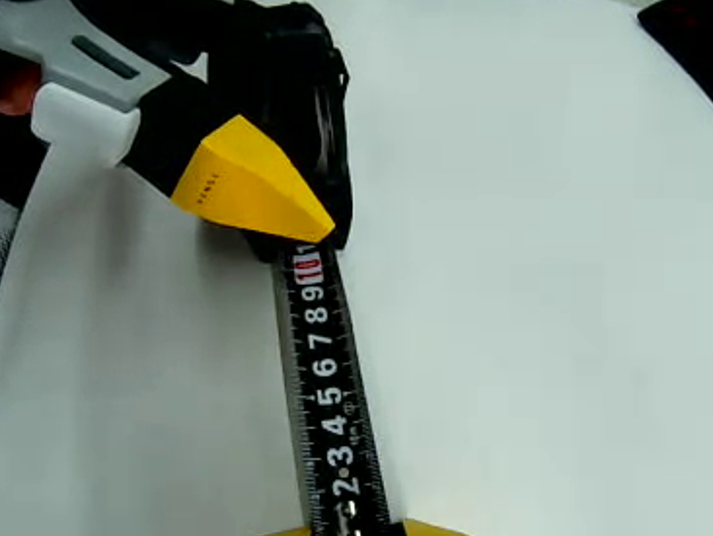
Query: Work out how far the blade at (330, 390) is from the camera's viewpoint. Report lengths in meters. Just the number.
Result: 0.118
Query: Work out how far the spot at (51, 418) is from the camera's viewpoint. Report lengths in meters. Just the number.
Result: 0.135
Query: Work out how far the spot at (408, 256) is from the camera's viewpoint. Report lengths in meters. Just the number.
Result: 0.164
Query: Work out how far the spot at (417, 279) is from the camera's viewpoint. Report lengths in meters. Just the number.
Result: 0.158
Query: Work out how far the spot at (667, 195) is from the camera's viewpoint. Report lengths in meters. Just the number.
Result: 0.179
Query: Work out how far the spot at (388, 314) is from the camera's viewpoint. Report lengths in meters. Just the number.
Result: 0.152
